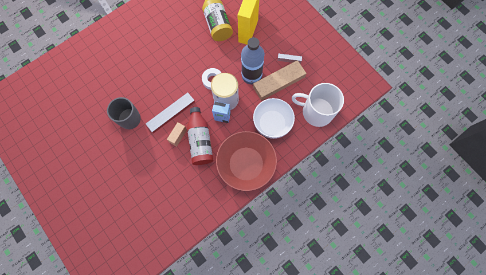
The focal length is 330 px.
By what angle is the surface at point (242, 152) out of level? 0°
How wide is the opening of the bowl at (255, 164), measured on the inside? 15.9 centimeters
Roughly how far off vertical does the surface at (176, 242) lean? 90°
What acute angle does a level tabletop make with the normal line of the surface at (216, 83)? 90°
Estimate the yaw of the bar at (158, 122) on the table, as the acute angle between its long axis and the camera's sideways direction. 40°
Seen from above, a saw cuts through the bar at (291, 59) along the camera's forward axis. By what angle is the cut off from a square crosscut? 8°
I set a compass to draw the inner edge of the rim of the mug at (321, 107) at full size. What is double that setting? 8.8 centimeters
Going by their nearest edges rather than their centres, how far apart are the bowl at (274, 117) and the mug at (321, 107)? 2.0 centimeters
